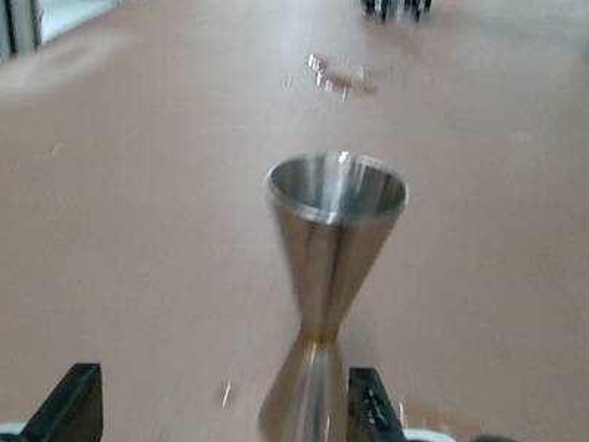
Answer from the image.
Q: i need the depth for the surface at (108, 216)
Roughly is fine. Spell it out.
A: fifteen inches
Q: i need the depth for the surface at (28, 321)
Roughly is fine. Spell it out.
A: eleven inches
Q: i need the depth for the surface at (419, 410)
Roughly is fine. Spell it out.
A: eleven inches
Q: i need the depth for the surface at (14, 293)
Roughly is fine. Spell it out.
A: twelve inches
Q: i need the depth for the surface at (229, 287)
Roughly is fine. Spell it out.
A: thirteen inches
